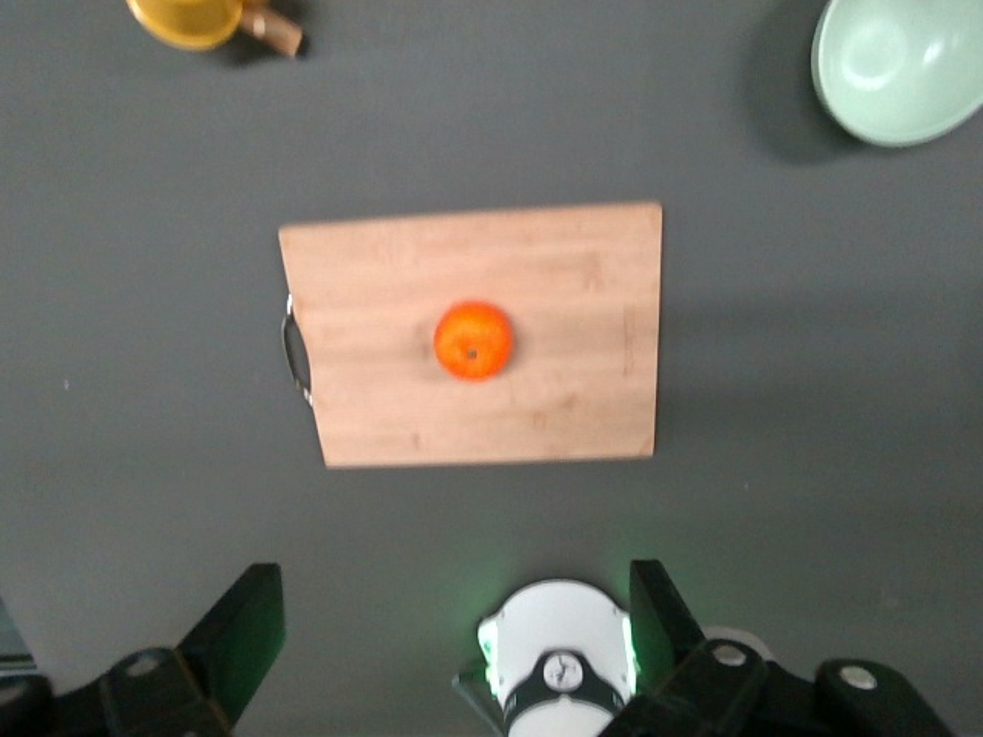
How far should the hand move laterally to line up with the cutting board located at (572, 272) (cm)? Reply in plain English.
The side-to-side move that centers the gripper on the cutting board located at (572, 272) is 7.6 cm right.
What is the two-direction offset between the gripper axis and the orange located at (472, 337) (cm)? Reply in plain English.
To line the gripper up with the orange located at (472, 337) in its own frame, it should move 1.0 cm left and 6.5 cm up.
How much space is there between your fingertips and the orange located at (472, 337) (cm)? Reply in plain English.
Measured at the fingertips, my distance to the orange located at (472, 337) is 33.9 cm.
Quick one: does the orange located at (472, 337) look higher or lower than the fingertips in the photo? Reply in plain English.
The orange located at (472, 337) is higher in the photo.
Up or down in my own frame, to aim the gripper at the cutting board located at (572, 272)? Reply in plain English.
In the gripper's frame, pointing straight at the cutting board located at (572, 272) requires the gripper to move up.
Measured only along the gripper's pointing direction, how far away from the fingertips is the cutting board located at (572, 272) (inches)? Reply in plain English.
In the gripper's forward direction, the gap from the tips to the cutting board located at (572, 272) measures 14.4 in.
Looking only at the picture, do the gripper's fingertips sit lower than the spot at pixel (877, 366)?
Yes.
